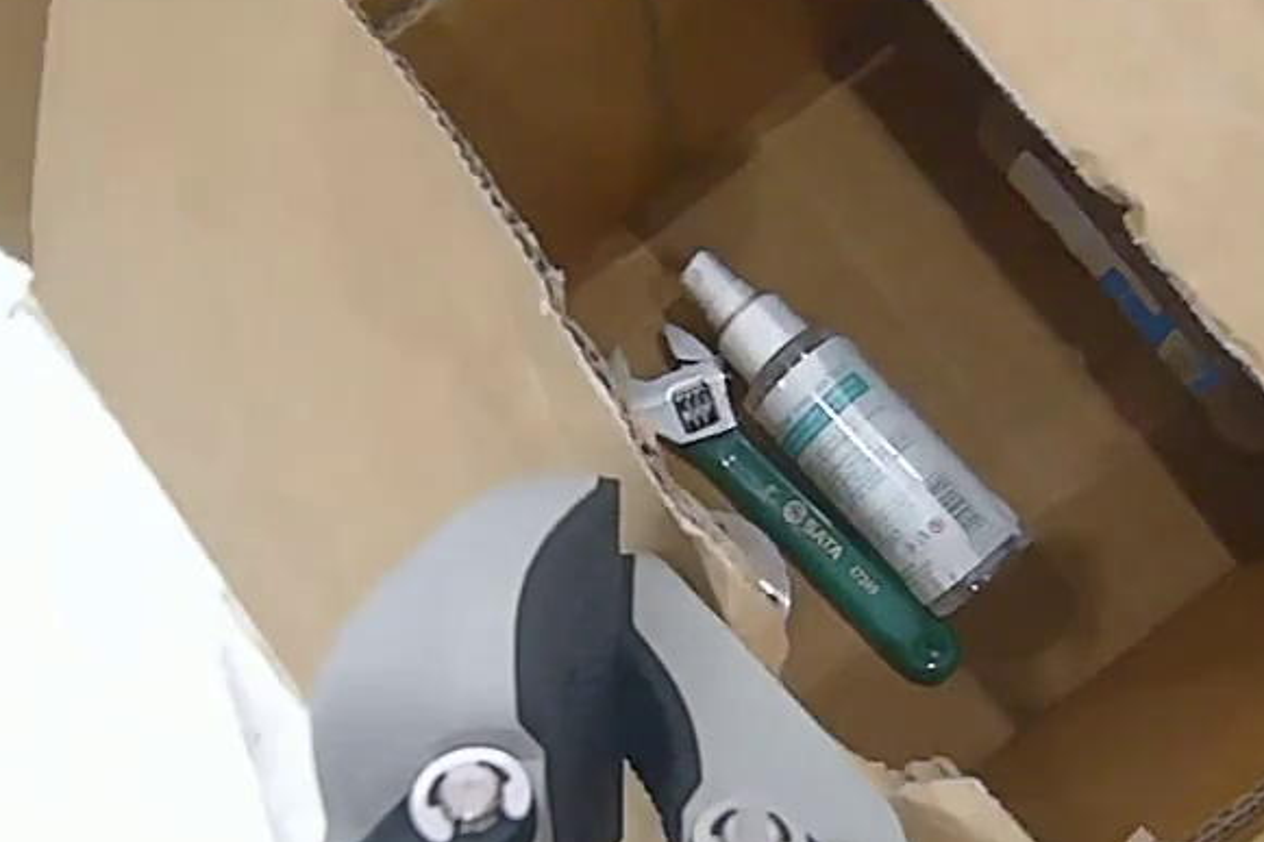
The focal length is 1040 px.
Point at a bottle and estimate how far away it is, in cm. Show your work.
Position in the image: (840, 427)
Edge pixels: (686, 267), (987, 577)
Size in pixels = √((987 − 686)² + (577 − 267)²) = 432 px
Actual size ≈ 13.8 cm
Depth = focal length × actual size ÷ size in pixels = 1040 × 13.8 ÷ 432 = 33.2 cm
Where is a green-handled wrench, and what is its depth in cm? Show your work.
Position in the image: (686, 412)
Edge pixels: (663, 375), (955, 667)
Size in pixels = √((955 − 663)² + (667 − 375)²) = 413 px
Actual size ≈ 13.4 cm
Depth = focal length × actual size ÷ size in pixels = 1040 × 13.4 ÷ 413 = 33.7 cm
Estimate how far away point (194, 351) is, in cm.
19.0
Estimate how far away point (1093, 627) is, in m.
0.34
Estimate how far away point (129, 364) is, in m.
0.21
